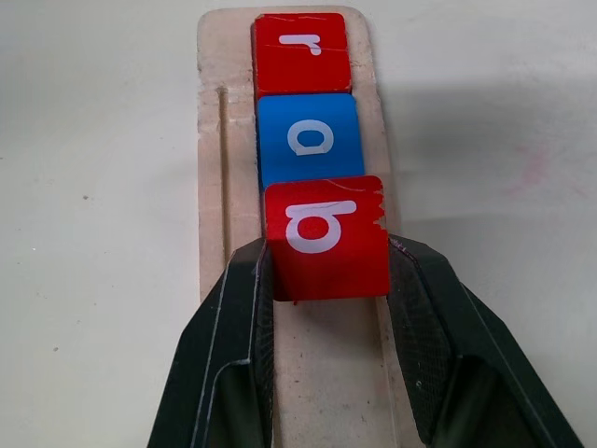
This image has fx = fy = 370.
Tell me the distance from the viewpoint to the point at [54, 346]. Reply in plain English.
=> Its depth is about 11.1 cm.
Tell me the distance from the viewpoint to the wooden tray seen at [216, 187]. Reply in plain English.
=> Its depth is about 11.7 cm.
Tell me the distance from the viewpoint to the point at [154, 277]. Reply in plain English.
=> Its depth is about 11.4 cm.
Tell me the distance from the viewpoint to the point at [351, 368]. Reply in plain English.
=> Its depth is about 10.1 cm.
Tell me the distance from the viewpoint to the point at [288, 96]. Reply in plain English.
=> Its depth is about 11.9 cm.
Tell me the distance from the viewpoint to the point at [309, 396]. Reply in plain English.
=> Its depth is about 9.9 cm.
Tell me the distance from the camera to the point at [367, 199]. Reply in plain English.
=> About 9.5 cm.
